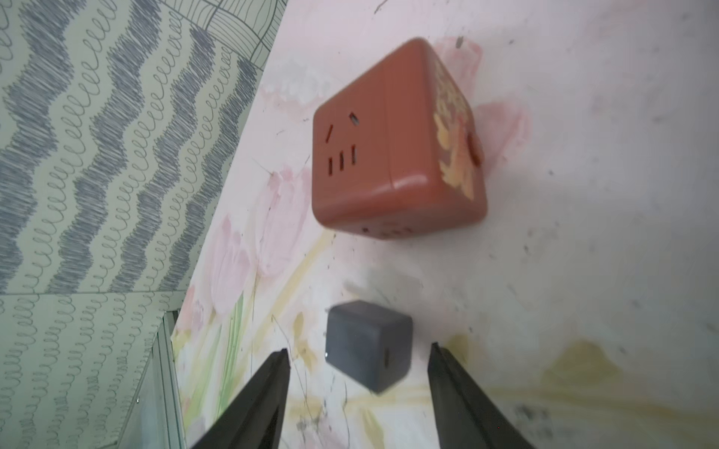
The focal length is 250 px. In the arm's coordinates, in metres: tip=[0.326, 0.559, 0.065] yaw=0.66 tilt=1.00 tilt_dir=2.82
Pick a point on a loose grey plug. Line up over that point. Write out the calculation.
Loose grey plug: pixel (369, 346)
Going straight down, the gripper lands at: (385, 356)
Gap right in the image: about -0.006 m
Gap up in the image: about 0.004 m
Image right, in the arm's axes = (cos(yaw), sin(yaw)) = (cos(0.66), sin(0.66)) = (0.790, 0.613)
Image up, in the arm's axes = (-sin(yaw), cos(yaw)) = (-0.613, 0.790)
Move = gap right * image right + gap up * image up = -0.006 * (0.790, 0.613) + 0.004 * (-0.613, 0.790) = (-0.007, -0.001) m
Target = tip + move = (0.326, 0.559) + (-0.007, -0.001) = (0.319, 0.558) m
Distance to move = sqrt((-0.007)^2 + (-0.001)^2) = 0.007 m
Lined up before the move (within 0.02 m)? 0.007 < 0.02, so yes
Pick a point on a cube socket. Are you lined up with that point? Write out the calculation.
Cube socket: pixel (397, 139)
Going straight down, the gripper lands at: (385, 356)
Gap right in the image: about 0.033 m
Gap up in the image: about 0.068 m
Image right, in the arm's axes = (cos(yaw), sin(yaw)) = (cos(0.66), sin(0.66)) = (0.790, 0.613)
Image up, in the arm's axes = (-sin(yaw), cos(yaw)) = (-0.613, 0.790)
Move = gap right * image right + gap up * image up = 0.033 * (0.790, 0.613) + 0.068 * (-0.613, 0.790) = (-0.016, 0.074) m
Target = tip + move = (0.326, 0.559) + (-0.016, 0.074) = (0.310, 0.633) m
Distance to move = sqrt((-0.016)^2 + 0.074^2) = 0.076 m
Lined up (within 0.02 m)? 0.076 >= 0.02, so no
